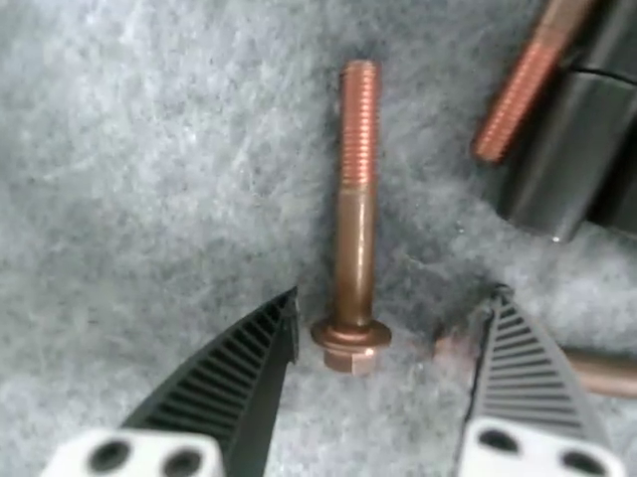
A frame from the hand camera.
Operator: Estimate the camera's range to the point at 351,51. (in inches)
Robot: 4.0 inches
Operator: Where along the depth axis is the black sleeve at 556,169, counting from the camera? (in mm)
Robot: 93 millimetres
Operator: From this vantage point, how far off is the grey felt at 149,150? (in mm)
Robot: 113 millimetres
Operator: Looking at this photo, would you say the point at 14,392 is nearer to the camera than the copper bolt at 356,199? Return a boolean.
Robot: False
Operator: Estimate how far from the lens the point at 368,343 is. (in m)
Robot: 0.106 metres
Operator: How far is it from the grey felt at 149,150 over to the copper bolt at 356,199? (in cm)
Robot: 5.4 centimetres
